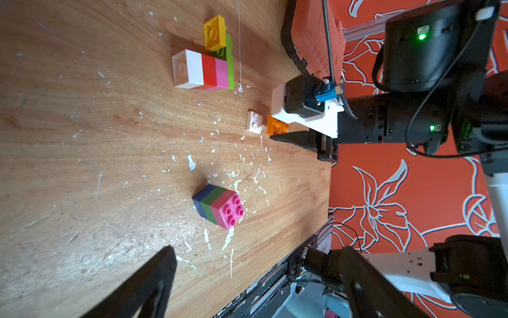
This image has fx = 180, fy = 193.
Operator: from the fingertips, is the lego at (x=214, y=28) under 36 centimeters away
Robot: yep
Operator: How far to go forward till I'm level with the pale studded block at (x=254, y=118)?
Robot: Approximately 25.3 centimeters.
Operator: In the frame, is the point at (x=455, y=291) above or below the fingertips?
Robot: Below.
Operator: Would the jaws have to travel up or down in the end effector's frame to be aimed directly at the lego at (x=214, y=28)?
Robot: Up.
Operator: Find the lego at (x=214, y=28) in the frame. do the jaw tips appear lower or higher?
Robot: Lower.
